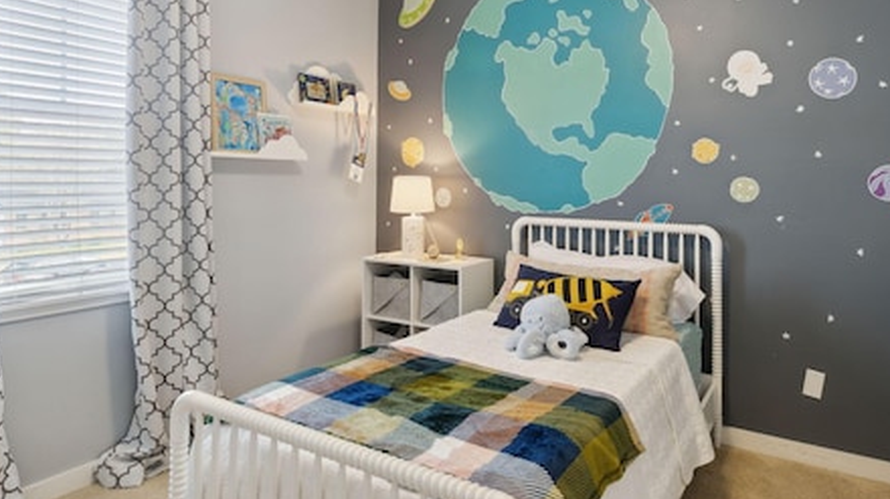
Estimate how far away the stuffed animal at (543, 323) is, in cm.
217.2
